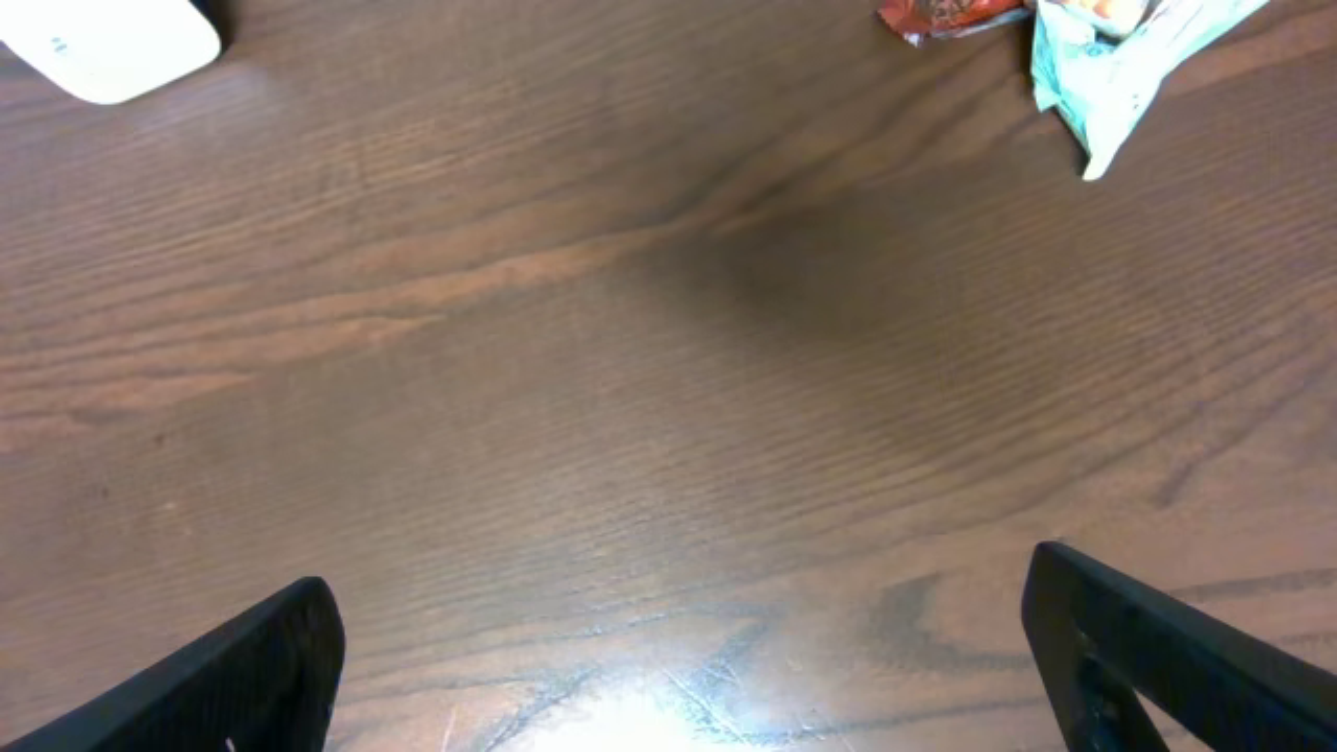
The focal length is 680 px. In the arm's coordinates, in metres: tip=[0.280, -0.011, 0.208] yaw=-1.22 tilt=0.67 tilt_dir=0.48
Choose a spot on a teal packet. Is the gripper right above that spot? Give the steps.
Teal packet: pixel (1097, 74)
Where the gripper would land: (713, 565)
Offset right in the picture ≈ 0.171 m
Offset up in the picture ≈ 0.210 m
Picture right, in the arm's axes = (cos(yaw), sin(yaw)) = (cos(-1.22), sin(-1.22)) = (0.344, -0.939)
Picture up, in the arm's axes = (-sin(yaw), cos(yaw)) = (0.939, 0.344)
Move = offset right × picture right + offset up × picture up = 0.171 × (0.344, -0.939) + 0.210 × (0.939, 0.344) = (0.256, -0.088) m
Goal = tip + move = (0.280, -0.011) + (0.256, -0.088) = (0.536, -0.099) m
Length of the move = √(0.256² + (-0.088)²) = 0.271 m
Lined up (within 0.02 m)? 0.271 ≥ 0.02, so no
